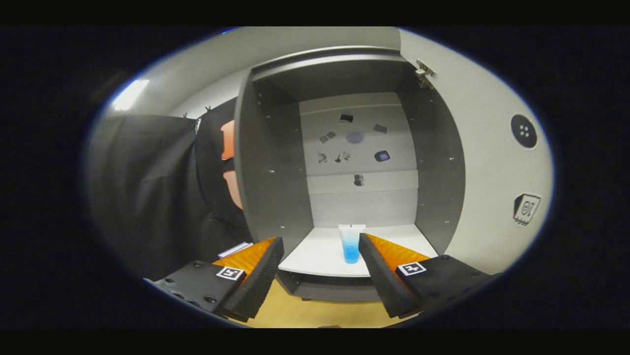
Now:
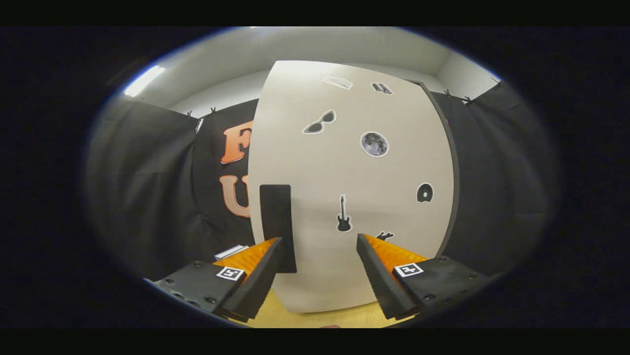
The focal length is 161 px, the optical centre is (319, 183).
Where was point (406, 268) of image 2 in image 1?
on the gripper
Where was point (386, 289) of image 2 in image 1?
on the gripper
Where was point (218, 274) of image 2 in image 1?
on the gripper
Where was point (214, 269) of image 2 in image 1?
on the gripper
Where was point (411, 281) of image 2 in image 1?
on the gripper
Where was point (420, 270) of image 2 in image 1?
on the gripper
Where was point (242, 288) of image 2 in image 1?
on the gripper
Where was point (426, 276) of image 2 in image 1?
on the gripper
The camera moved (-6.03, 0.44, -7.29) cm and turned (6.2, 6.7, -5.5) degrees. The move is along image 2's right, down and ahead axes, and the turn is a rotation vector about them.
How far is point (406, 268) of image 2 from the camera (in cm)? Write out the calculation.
Match in image 1: it moves with the camera, so can't triangulate
Estimated depth ~ 7.6 cm
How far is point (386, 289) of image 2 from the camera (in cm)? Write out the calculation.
Match in image 1: it moves with the camera, so can't triangulate
Estimated depth ~ 6.8 cm
